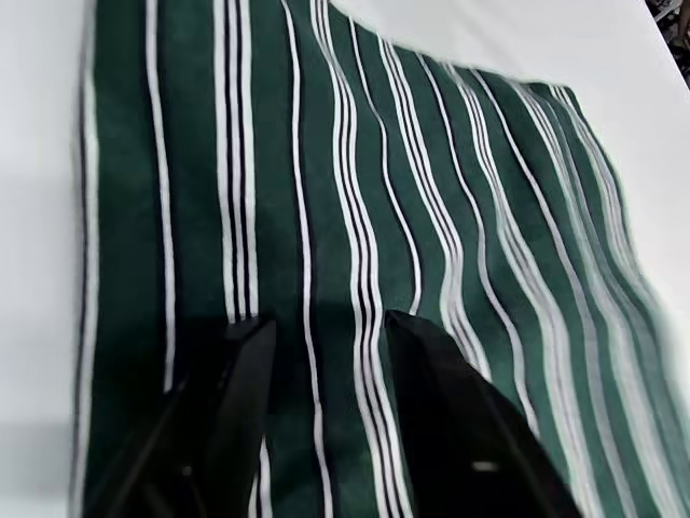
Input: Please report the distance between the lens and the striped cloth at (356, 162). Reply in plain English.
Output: Estimated at 13.7 cm.
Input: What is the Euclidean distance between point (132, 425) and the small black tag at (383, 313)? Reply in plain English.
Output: I don't see any small black tag in this image.
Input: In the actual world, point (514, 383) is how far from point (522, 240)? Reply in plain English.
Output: roughly 7.6 cm
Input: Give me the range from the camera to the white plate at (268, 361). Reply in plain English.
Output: I'd need a view that shows the white plate, and this one doesn't.
